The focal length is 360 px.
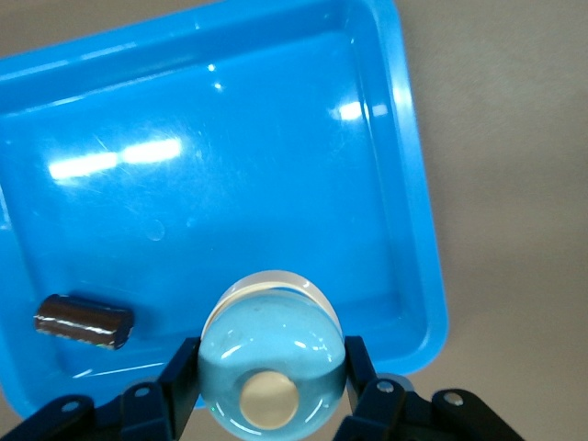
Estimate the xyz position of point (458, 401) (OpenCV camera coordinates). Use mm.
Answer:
(47, 52, 101)

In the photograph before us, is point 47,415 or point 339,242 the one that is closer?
point 47,415

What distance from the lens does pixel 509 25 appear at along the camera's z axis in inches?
9.27

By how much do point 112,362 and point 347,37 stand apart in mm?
310

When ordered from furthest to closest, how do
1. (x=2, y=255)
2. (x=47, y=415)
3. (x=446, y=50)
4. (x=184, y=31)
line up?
(x=2, y=255), (x=446, y=50), (x=184, y=31), (x=47, y=415)

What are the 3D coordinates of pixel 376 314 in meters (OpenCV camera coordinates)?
(0.061, 0.070, 0.269)

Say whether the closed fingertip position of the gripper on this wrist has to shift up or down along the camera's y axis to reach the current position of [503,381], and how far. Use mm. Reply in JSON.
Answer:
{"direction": "down", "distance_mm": 65}

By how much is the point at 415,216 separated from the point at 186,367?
0.162 m

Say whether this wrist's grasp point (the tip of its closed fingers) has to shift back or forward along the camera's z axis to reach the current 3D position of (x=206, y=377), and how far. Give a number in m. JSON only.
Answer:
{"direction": "back", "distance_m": 0.036}

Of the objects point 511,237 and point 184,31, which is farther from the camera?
point 511,237

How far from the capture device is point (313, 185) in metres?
0.256

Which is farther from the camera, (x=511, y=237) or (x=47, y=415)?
(x=511, y=237)

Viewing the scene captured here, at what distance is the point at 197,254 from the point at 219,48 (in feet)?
0.481

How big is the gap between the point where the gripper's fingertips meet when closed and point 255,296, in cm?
4.2

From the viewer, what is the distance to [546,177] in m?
0.249

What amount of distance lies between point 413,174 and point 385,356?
0.128 m

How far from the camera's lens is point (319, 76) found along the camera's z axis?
0.801 feet

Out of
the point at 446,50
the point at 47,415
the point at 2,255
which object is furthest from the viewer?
the point at 2,255

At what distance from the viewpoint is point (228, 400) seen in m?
0.122

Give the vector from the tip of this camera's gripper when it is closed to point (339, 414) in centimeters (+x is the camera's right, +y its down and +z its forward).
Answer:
(4.6, 9.8, 12.5)

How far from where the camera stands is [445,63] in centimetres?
24.1

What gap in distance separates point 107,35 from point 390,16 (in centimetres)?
17.3

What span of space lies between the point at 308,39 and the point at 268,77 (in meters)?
0.037

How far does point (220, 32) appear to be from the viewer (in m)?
0.222

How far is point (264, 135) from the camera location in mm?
253

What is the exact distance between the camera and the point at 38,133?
26.4 centimetres

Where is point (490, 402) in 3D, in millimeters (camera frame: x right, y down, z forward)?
(153, 143, 278)
